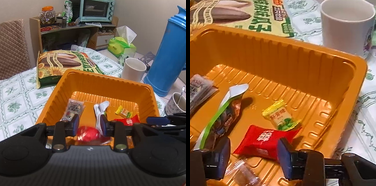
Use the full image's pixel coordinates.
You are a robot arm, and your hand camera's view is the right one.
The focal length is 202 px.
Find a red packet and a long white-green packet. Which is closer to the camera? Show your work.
Red packet: pixel (264, 140), depth ≈ 20.5 cm
Long white-green packet: pixel (221, 120), depth ≈ 23.9 cm
Compare the depths: 20.5 < 23.9
Answer: red packet
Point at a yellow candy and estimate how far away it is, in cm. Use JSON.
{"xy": [281, 117], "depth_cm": 23.9}
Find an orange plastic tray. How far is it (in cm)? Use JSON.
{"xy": [281, 48], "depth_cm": 25.5}
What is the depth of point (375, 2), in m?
0.362
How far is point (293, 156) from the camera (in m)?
0.094
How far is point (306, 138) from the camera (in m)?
0.225
